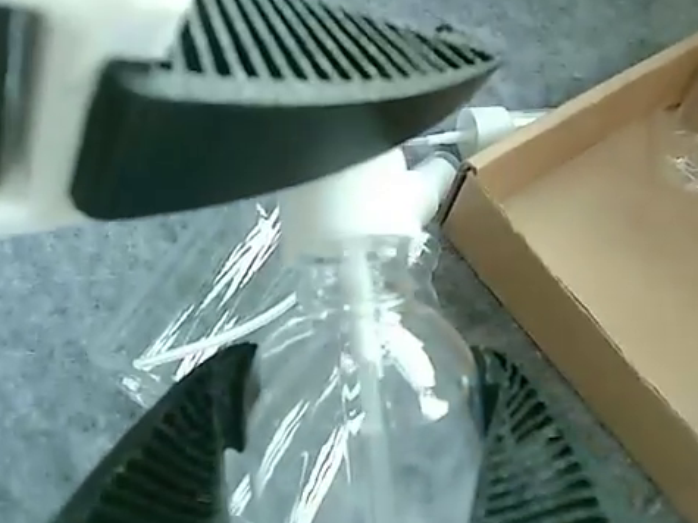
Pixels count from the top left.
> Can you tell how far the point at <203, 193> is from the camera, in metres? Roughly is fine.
That's 0.07 m.
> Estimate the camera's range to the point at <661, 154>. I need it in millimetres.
The camera is 292 mm from the point at <661, 154>.
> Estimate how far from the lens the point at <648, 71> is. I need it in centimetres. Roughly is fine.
Looks like 26 cm.
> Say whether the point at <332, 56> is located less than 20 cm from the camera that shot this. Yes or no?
Yes
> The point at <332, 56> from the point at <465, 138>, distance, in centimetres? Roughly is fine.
They're about 20 cm apart.
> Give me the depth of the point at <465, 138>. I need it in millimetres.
268 mm, roughly.
